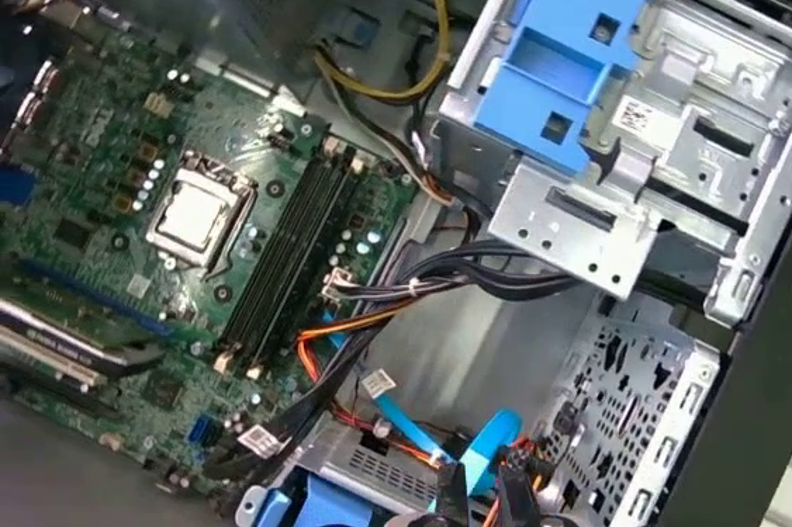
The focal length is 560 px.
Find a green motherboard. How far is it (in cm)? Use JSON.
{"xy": [186, 219], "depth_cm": 35.3}
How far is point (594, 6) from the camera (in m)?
0.209
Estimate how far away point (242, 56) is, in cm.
31.5
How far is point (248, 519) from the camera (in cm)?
21.3
